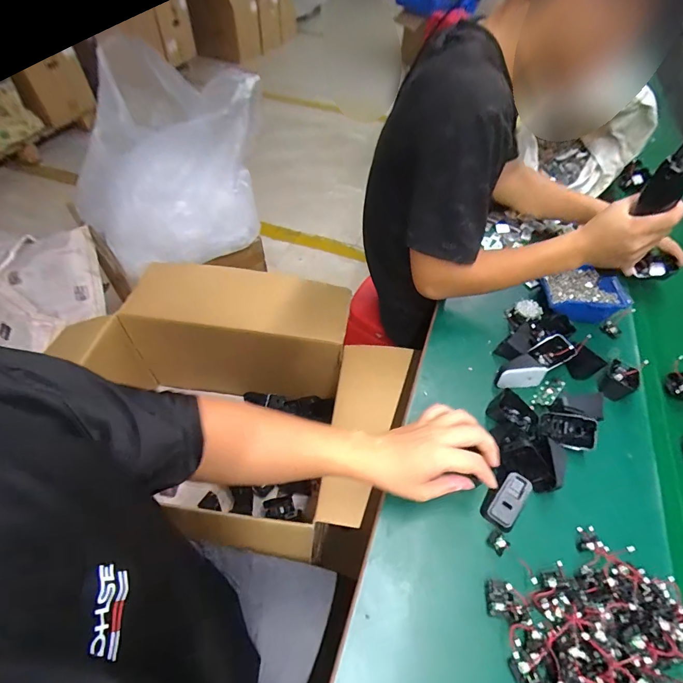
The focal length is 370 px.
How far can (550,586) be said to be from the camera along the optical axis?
421mm

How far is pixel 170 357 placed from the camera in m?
0.808

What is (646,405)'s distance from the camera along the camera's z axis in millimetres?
566

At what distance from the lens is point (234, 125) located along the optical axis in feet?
2.387

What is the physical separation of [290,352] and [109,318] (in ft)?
1.213

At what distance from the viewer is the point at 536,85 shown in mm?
533

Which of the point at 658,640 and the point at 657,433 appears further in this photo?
the point at 657,433

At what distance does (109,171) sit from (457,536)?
1002 millimetres

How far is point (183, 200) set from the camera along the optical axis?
79.1 cm

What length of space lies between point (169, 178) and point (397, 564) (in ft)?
2.570

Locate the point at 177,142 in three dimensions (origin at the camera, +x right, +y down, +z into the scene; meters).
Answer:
(-0.304, -0.370, 0.693)

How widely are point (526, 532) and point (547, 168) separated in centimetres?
77.8

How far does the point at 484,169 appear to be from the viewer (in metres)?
0.496

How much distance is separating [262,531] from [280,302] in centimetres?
48.3

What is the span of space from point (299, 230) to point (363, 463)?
148.8 cm

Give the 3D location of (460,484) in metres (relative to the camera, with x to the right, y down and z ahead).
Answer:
(0.140, 0.168, 0.441)

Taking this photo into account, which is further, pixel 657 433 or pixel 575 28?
pixel 657 433

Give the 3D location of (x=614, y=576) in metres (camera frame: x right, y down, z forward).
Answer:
(0.307, 0.264, 0.420)

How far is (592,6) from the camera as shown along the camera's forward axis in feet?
1.485

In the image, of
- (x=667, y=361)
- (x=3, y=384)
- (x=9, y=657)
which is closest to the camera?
(x=9, y=657)

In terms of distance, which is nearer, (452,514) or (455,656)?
(455,656)

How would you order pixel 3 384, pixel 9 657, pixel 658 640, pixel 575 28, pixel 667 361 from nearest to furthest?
pixel 9 657
pixel 3 384
pixel 658 640
pixel 575 28
pixel 667 361

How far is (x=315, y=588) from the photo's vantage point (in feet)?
1.792
